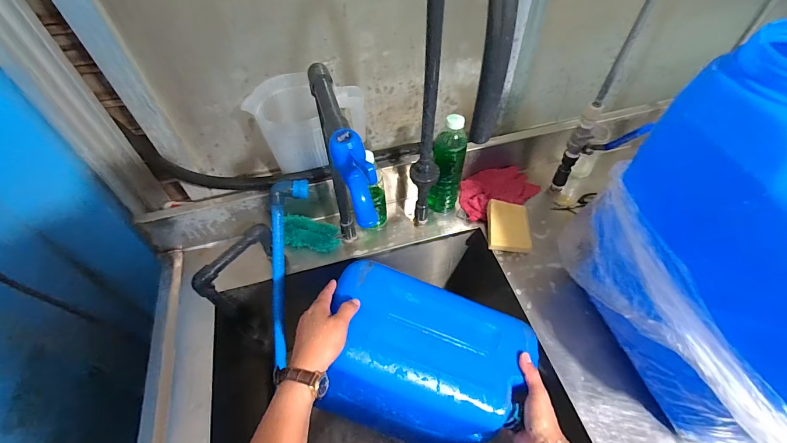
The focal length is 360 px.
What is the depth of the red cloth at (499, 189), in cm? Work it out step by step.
Opposite edges: (460, 206), (527, 176)
Actual size ≈ 15.6 cm
Size in the image = √((527 − 460)² + (206 − 176)²) = 73 px
Depth = focal length × actual size ÷ size in the image = 360 × 15.6 ÷ 73 = 76.9 cm
